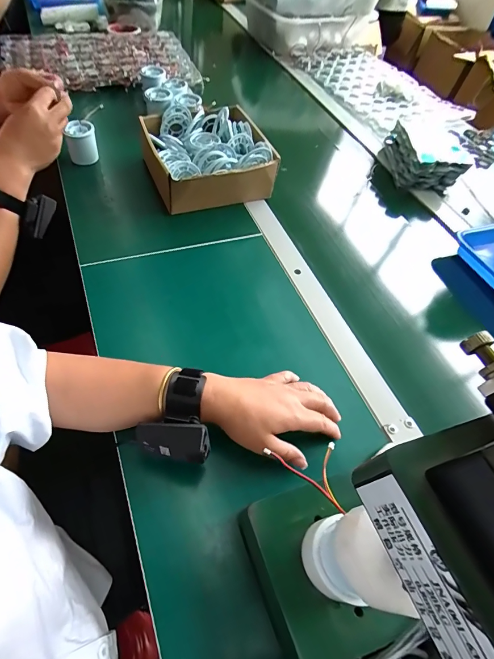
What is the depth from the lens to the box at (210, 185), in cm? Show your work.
Opposite edges: (146, 166), (277, 152)
Physical size parallel to the image plane ≈ 25.0 cm
Size in pixels = √((277 − 146)² + (166 − 152)²) = 132 px
Focal length ≈ 340 px
Depth = focal length × physical size ÷ size in pixels = 340 × 25.0 ÷ 132 = 64.4 cm
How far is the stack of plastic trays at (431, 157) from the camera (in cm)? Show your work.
Opposite edges: (376, 158), (473, 158)
Physical size parallel to the image plane ≈ 20.6 cm
Size in pixels = 473 − 376 = 97 px
Depth = focal length × physical size ÷ size in pixels = 340 × 20.6 ÷ 97 = 72.2 cm
